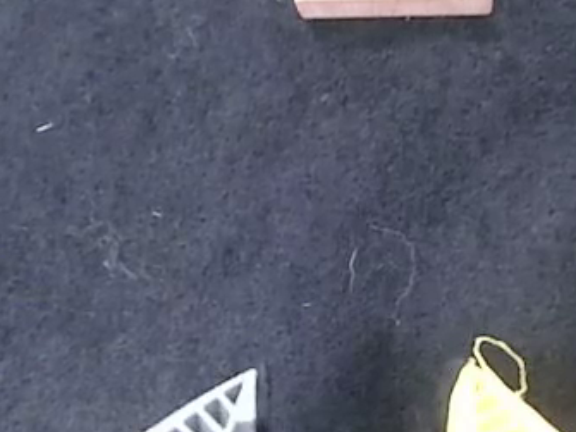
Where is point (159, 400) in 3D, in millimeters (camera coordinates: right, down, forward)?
(-26, 37, 156)

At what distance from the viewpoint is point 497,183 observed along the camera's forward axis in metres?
0.14

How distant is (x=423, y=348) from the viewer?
142 mm

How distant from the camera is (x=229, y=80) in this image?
16.3cm

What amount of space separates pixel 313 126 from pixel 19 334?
0.08 m

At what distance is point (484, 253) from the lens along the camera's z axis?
0.466ft

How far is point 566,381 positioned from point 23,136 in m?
0.12

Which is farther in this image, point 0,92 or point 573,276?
point 0,92

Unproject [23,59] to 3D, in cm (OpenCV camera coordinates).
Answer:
(-5.8, -3.4, 17.8)

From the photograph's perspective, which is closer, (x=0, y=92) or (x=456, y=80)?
(x=456, y=80)

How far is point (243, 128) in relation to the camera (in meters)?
0.16

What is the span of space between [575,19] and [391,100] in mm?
36

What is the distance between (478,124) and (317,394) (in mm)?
60

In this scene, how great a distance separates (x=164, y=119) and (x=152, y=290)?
3.6 cm

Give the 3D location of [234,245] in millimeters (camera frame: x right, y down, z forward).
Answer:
(-11, 6, 157)

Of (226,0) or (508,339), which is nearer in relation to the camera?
(508,339)

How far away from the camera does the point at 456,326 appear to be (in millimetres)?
141

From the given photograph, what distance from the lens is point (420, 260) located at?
0.14 meters

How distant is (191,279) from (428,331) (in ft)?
0.16

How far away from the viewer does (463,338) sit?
0.14m

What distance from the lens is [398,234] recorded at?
5.80 inches
